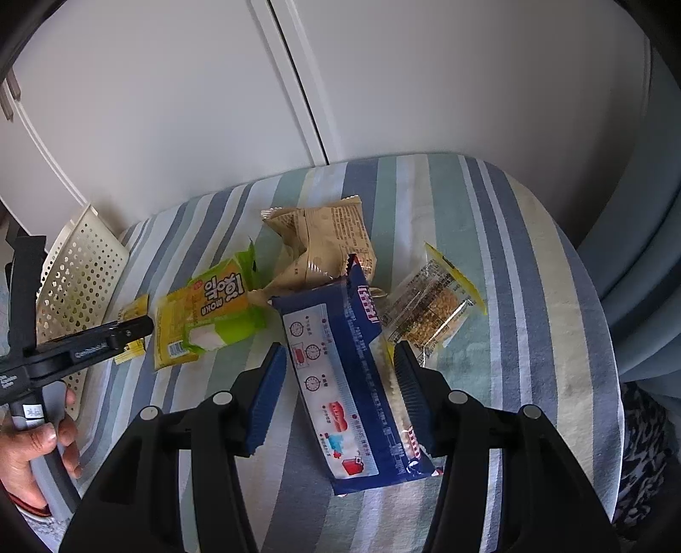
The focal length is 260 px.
[request] Distance, the surface at column 560, row 339 to the surface at column 444, row 285?
(a) 15.7 centimeters
(b) 5.0 centimeters
(c) 8.9 centimeters
(d) 27.8 centimeters
[reply] c
[request] How far is the surface at column 285, row 97 from where the picture was taken?
(a) 9.5 centimeters
(b) 4.7 centimeters
(c) 19.1 centimeters
(d) 2.4 centimeters
[reply] c
[request] How far is the surface at column 162, row 269 from me, looking through this camera?
(a) 23.9 centimeters
(b) 52.1 centimeters
(c) 113.3 centimeters
(d) 246.5 centimeters
[reply] a
[request] What's the depth of the surface at column 560, row 339 in this frame?
(a) 6.8 centimeters
(b) 11.7 centimeters
[reply] b
